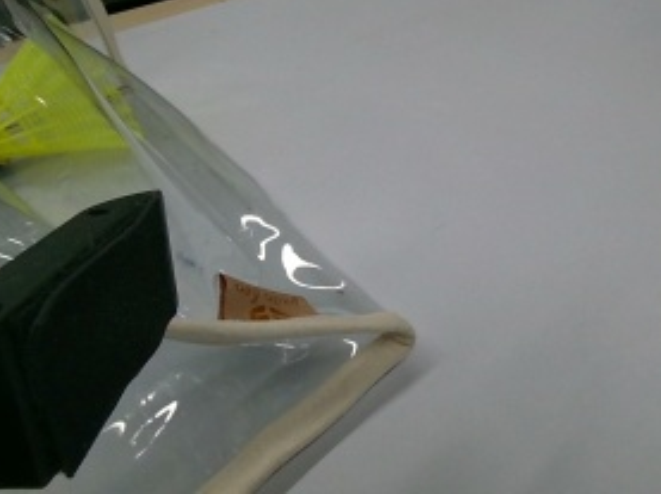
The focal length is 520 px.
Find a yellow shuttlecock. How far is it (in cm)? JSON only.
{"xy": [39, 118], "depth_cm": 23.0}
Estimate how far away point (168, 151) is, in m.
0.243
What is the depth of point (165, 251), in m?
0.090
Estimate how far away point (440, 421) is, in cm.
14.5
